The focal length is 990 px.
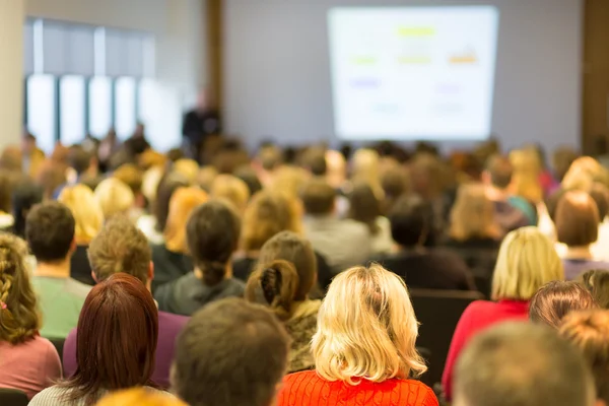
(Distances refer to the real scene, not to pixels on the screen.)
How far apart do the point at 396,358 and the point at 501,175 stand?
5991mm

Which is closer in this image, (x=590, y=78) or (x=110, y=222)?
(x=110, y=222)

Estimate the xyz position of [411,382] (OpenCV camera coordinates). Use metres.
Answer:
(0.31, 0.51, 2.82)

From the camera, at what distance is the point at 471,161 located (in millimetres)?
10414

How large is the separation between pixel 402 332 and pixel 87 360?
2.90 ft

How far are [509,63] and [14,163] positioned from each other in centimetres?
1080

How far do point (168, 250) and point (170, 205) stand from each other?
0.86 meters

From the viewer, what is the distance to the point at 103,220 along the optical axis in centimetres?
627

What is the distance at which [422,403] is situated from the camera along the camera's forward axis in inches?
110

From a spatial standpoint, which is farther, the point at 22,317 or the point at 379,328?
the point at 22,317

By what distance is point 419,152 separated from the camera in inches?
484

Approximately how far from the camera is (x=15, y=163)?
842 cm

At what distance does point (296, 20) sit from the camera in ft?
58.9

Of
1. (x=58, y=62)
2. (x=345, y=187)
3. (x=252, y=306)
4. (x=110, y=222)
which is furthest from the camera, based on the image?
(x=58, y=62)

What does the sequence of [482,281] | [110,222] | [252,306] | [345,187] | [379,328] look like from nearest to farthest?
[252,306]
[379,328]
[110,222]
[482,281]
[345,187]

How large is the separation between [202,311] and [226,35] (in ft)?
54.6

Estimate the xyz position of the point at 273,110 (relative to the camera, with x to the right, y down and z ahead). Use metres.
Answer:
(-0.57, -1.72, 18.27)

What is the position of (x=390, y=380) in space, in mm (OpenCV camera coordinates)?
(245, 506, 2824)

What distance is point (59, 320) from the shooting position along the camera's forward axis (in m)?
4.21

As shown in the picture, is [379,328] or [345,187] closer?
[379,328]

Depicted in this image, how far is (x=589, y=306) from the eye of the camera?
2.91 meters

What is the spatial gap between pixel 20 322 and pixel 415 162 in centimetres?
683

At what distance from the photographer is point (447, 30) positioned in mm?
16938
